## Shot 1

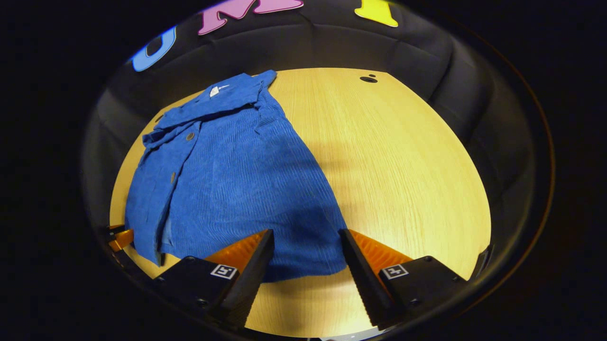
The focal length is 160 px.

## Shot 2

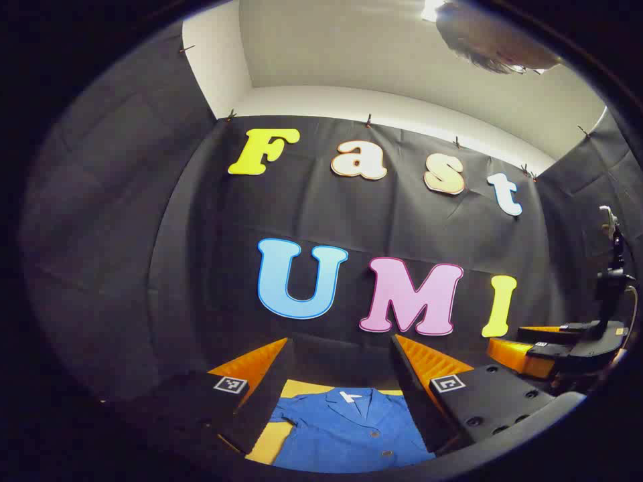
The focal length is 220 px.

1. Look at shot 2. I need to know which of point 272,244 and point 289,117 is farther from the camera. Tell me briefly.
Point 289,117 is more distant.
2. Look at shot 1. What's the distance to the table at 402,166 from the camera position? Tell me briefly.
About 18.5 cm.
